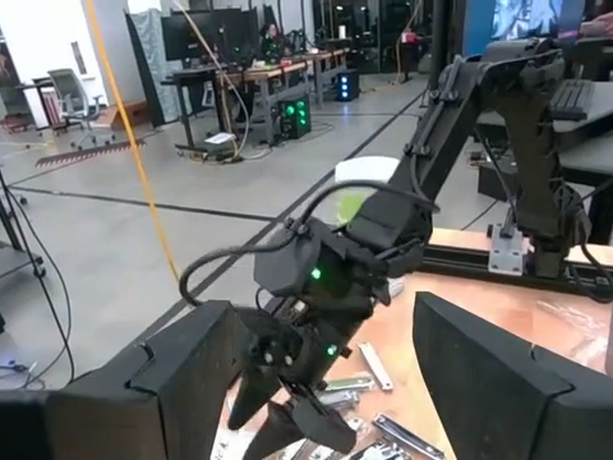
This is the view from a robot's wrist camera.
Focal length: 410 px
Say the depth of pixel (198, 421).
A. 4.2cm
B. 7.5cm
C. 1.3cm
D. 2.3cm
B
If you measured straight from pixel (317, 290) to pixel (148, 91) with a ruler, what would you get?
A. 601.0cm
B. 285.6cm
A
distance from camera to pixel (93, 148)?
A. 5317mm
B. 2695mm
A
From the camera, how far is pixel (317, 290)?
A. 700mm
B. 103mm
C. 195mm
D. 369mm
D
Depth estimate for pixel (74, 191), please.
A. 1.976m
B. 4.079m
B
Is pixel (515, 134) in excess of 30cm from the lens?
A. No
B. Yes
B
